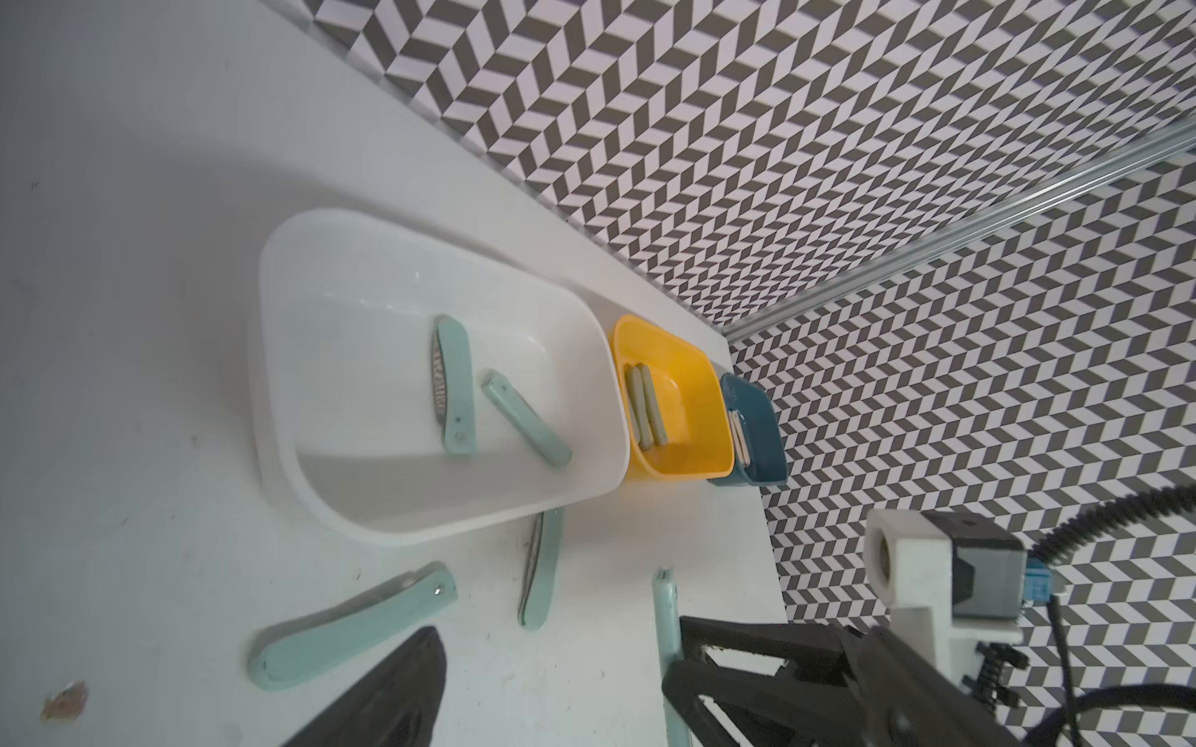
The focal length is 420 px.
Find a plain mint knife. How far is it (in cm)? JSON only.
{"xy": [529, 418], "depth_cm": 37.2}
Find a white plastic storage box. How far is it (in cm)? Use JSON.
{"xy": [269, 361], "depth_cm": 18.9}
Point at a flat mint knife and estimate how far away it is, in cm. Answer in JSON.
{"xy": [352, 637], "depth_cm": 22.9}
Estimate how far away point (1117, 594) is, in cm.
58.2
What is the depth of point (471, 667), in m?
0.280
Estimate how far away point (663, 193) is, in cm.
55.4
